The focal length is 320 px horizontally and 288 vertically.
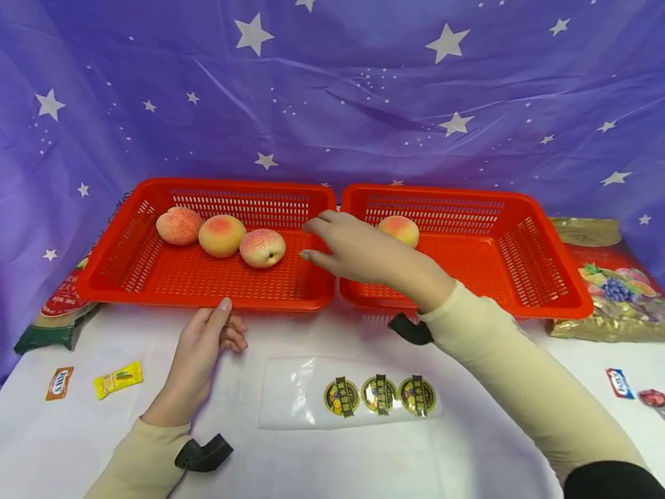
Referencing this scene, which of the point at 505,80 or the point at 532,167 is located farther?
the point at 532,167

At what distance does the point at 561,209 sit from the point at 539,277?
0.775 feet

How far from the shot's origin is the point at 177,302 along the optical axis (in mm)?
504

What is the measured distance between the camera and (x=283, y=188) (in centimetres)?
56.5

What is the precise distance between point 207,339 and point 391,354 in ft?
0.88

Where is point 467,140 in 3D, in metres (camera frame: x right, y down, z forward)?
(0.216, -0.195, 0.518)

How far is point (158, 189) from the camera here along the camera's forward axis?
55.1 centimetres

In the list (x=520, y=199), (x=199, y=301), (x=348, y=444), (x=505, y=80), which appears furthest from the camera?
(x=520, y=199)

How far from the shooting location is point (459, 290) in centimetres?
29.8

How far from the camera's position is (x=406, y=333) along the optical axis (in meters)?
0.36

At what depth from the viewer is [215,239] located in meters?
0.53

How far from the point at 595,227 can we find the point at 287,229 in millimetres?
608

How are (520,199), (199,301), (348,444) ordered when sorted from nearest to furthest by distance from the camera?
(348,444) → (199,301) → (520,199)

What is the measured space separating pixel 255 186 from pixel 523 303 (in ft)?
1.67

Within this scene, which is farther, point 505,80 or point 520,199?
point 520,199

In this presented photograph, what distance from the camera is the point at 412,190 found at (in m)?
0.57

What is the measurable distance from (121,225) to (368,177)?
1.392 feet

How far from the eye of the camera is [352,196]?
547mm

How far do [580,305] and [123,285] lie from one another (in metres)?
0.66

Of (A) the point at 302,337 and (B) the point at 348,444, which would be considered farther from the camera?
(A) the point at 302,337

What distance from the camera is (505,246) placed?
602mm

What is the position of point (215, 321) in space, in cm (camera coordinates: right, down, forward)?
(-14.1, 9.7, 37.7)

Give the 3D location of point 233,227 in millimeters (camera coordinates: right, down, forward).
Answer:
(-167, -42, 531)
